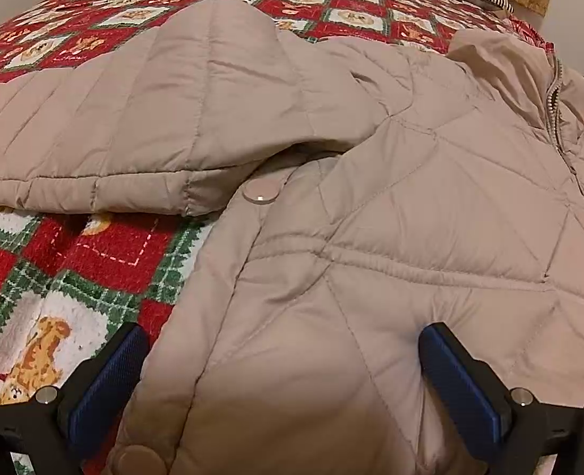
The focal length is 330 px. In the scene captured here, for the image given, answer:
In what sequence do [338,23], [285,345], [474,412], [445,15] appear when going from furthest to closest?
[445,15] > [338,23] > [285,345] > [474,412]

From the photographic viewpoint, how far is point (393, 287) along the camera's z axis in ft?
0.42

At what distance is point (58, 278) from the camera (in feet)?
0.43

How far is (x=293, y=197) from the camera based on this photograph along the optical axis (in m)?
0.15

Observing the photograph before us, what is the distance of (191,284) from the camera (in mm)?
121

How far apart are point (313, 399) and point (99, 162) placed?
0.15m

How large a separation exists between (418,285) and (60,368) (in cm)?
15.7

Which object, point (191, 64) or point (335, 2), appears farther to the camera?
point (335, 2)

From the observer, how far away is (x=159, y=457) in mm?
82

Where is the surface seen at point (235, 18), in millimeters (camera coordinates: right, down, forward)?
(-42, -165, 207)

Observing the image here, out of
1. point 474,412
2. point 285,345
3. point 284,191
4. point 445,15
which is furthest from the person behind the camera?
point 445,15

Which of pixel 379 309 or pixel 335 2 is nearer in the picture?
pixel 379 309

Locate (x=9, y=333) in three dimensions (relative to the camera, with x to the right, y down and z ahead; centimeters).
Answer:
(-13.5, 4.8, 10.9)

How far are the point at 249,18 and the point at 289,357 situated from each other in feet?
0.77

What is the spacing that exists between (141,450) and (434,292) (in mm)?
126

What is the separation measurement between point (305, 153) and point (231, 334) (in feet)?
0.34

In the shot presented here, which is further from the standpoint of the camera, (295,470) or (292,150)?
(292,150)

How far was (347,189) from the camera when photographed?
15.6 centimetres

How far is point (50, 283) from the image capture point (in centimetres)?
13.0

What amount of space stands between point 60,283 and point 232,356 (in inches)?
3.79

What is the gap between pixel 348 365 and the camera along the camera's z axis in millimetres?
106

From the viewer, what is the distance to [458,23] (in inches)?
20.14

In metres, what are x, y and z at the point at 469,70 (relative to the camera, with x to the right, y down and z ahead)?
(0.192, -0.177, 0.283)
